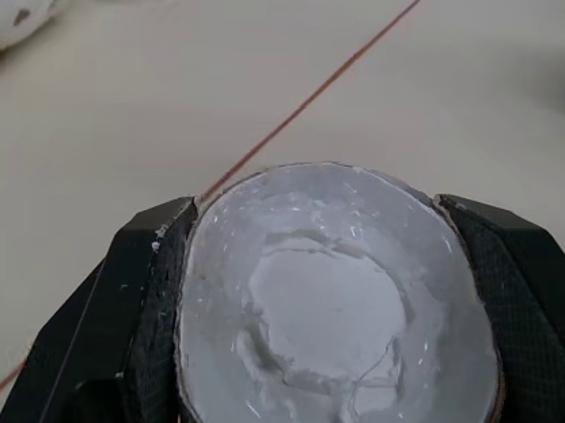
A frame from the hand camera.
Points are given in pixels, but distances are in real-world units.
Straight-line distance, the point at column 279, row 273 to the point at column 155, row 359: 23 mm.
The distance between the camera and the point at column 215, row 279 comes out to 80 mm.
The point at column 433, row 381 lies at a distance from the point at column 222, row 395 of about 28 mm.
The distance from the camera to the point at column 433, row 381 is 72 mm.
Along the camera's viewing axis, the point at column 222, row 395 is 69 mm out.
The distance between the camera and the point at column 155, row 359 comes out to 68 mm.
